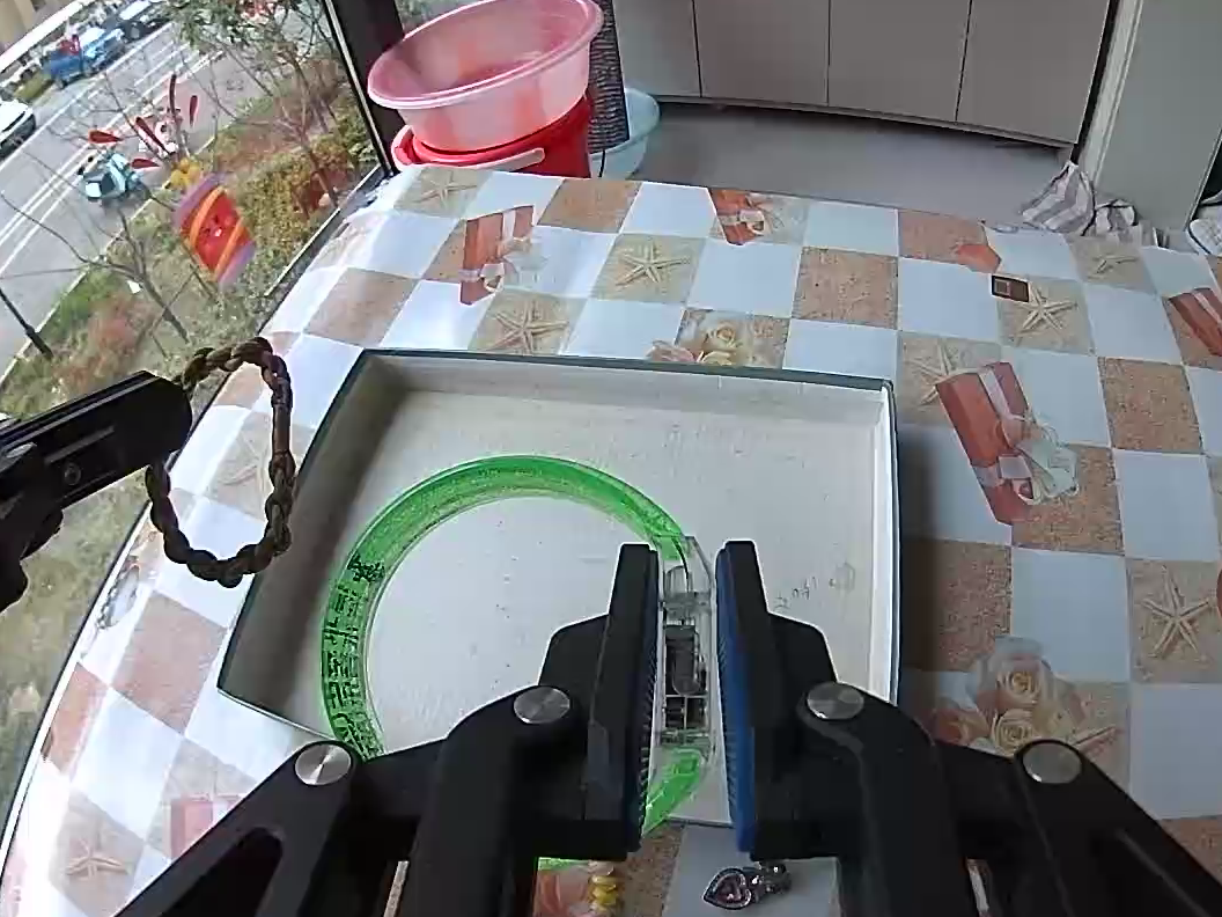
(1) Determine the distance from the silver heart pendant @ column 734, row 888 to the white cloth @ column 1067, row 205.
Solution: The 3D distance between the silver heart pendant @ column 734, row 888 and the white cloth @ column 1067, row 205 comes to 57.2 in.
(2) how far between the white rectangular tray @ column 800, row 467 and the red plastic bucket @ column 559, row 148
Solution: distance from the white rectangular tray @ column 800, row 467 to the red plastic bucket @ column 559, row 148 is roughly 34.3 in
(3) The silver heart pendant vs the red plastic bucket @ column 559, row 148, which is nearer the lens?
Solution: Looking at the silver heart pendant and the red plastic bucket @ column 559, row 148, the camera sits closer to the silver heart pendant.
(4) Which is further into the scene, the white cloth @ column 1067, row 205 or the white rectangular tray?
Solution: Comparing the white rectangular tray and the white cloth @ column 1067, row 205, the more distant object is the white cloth.
